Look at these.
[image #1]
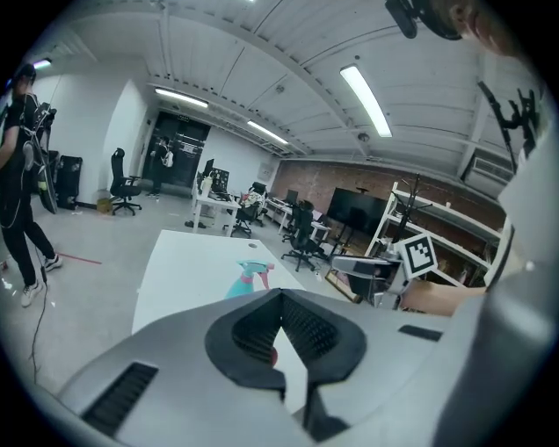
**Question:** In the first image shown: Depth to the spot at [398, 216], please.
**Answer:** Measured from the camera, the spot at [398, 216] is 1.92 meters away.

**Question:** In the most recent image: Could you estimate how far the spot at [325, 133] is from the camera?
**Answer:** The spot at [325, 133] sits 3.01 meters from the camera.

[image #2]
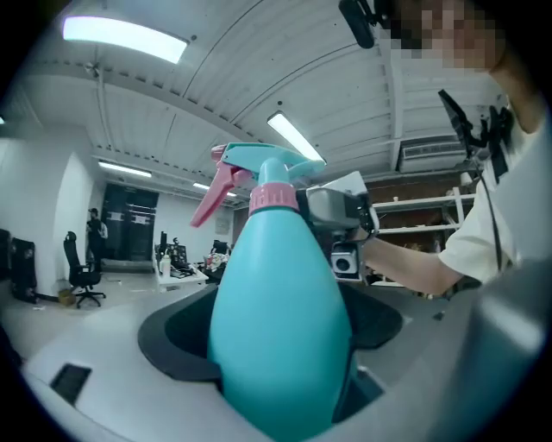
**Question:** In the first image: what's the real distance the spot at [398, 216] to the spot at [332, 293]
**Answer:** The real-world distance between the spot at [398, 216] and the spot at [332, 293] is approximately 1.81 meters.

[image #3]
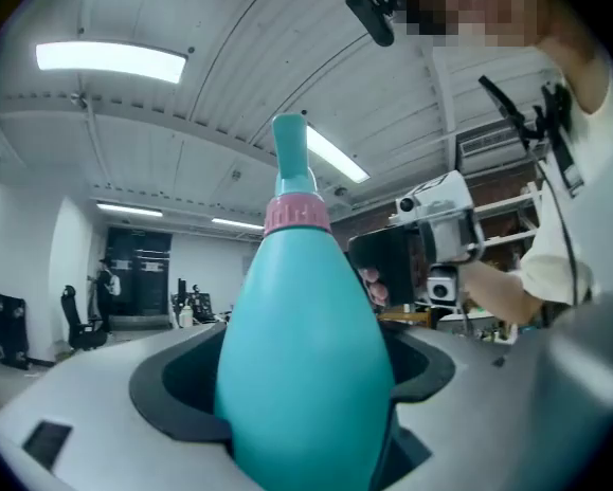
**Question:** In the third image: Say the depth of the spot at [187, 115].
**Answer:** Seen from the camera, the spot at [187, 115] lies at a depth of 1.21 meters.

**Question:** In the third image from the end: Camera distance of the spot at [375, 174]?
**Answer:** The spot at [375, 174] sits 2.78 meters from the camera.

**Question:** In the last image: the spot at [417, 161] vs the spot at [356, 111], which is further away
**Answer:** As for the spot at [417, 161] and the spot at [356, 111], the farther away is the spot at [417, 161].

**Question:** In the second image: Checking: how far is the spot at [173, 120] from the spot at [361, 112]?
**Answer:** As the crow flies, the spot at [173, 120] to the spot at [361, 112] is 2.81 meters.

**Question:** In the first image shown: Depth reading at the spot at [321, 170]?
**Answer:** The spot at [321, 170] lies at roughly 4.08 meters from the camera.

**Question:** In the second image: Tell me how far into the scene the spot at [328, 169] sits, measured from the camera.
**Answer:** The spot at [328, 169] sits 3.02 meters from the camera.

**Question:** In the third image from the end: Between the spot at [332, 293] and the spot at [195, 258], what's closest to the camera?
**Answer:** Looking at the spot at [332, 293] and the spot at [195, 258], the camera sits closer to the spot at [195, 258].

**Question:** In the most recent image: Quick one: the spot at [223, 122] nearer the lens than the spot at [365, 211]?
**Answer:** Yes.

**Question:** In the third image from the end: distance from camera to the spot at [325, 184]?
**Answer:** The range from the camera to the spot at [325, 184] is 3.90 meters.

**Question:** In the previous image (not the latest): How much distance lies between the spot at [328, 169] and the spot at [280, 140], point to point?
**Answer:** A string stretched from the spot at [328, 169] to the spot at [280, 140] would measure 1.53 meters.

